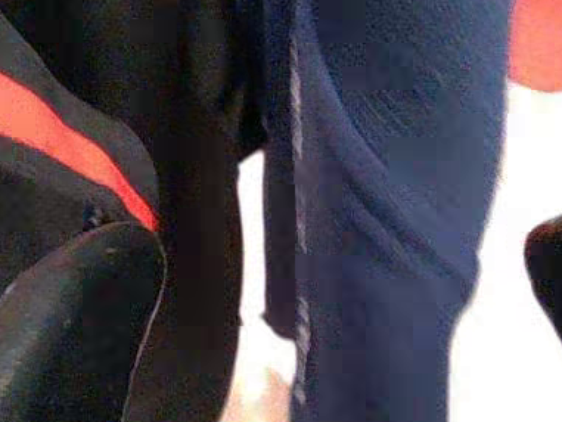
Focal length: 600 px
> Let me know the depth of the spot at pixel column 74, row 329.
6.7 centimeters.
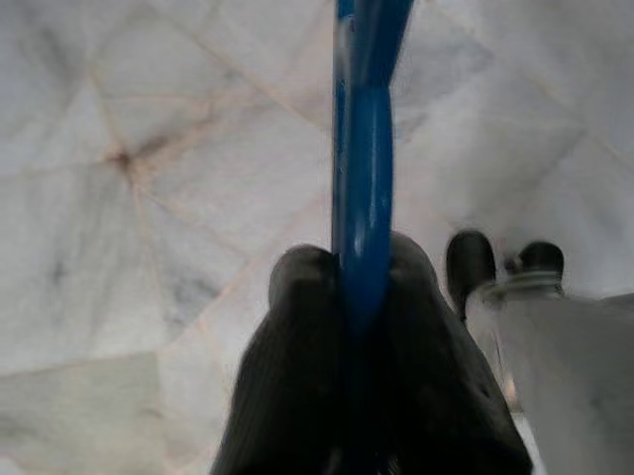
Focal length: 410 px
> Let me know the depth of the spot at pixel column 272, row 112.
62.3 centimeters.
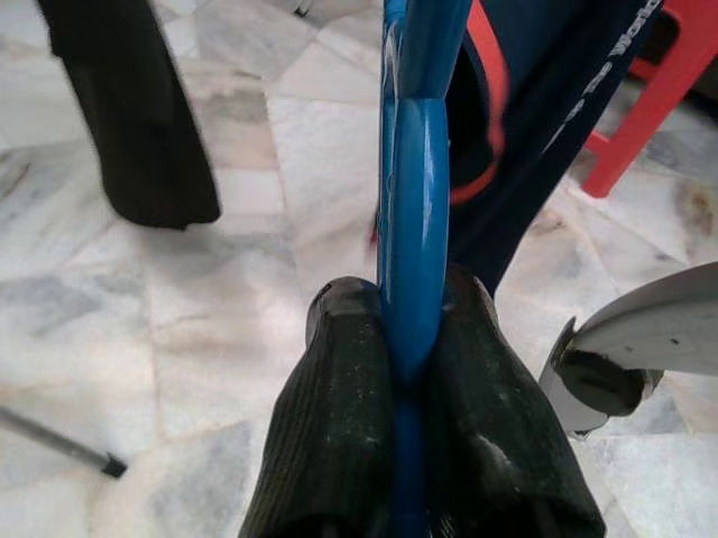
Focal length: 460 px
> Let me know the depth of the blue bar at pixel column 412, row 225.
6.8 centimeters.
